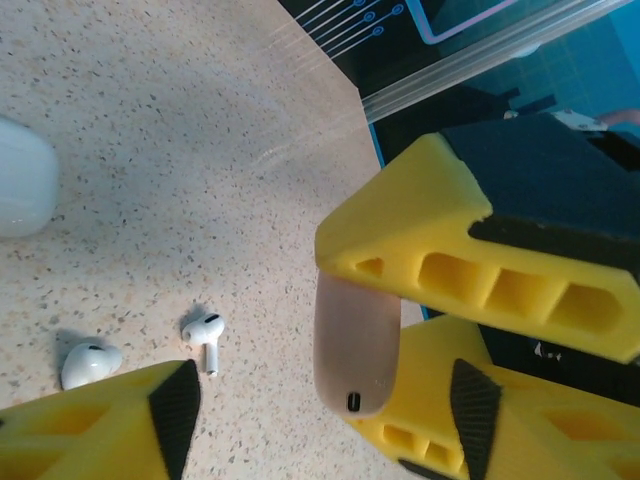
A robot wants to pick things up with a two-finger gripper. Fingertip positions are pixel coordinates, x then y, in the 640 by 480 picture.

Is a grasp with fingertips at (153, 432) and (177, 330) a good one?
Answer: No

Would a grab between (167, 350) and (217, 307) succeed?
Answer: Yes

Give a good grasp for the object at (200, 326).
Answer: [[189, 388], [210, 304]]

